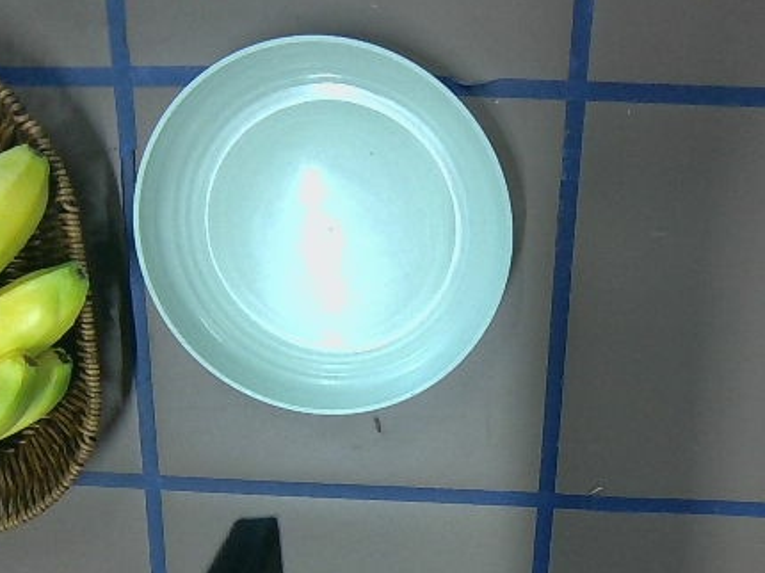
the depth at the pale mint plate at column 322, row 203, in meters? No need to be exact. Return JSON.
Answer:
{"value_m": 0.45}
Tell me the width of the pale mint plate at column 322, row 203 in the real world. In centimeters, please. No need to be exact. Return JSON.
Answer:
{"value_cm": 20}
